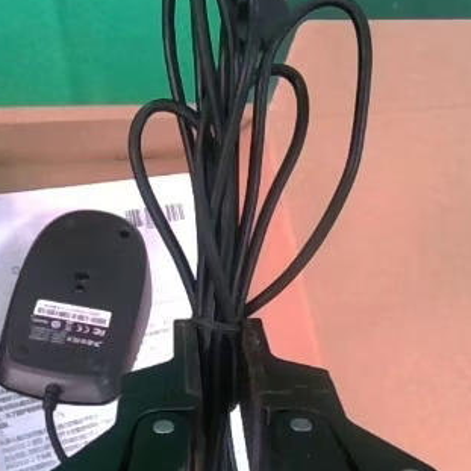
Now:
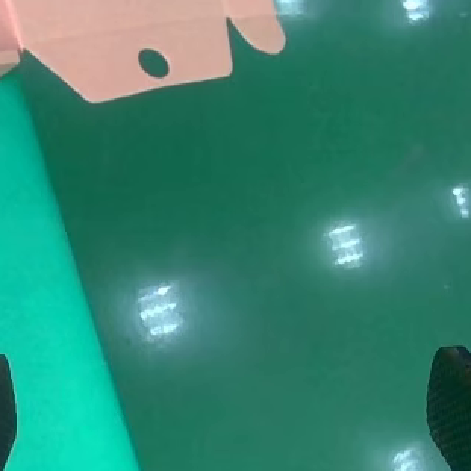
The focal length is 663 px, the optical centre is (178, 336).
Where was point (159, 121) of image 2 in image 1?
out of view
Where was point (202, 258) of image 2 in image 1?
out of view
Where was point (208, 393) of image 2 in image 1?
out of view
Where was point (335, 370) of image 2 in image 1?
out of view
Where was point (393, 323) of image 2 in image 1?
out of view
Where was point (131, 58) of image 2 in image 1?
out of view
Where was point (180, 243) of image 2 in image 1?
out of view
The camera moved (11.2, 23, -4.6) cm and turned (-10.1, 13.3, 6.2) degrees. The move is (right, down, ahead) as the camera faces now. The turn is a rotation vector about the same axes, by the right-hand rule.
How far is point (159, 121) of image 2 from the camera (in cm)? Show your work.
In image 1: out of view, so can't triangulate
Depth by eye ≈ 52.1 cm
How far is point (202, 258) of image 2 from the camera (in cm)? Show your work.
In image 1: out of view, so can't triangulate
Depth by eye ≈ 54.5 cm
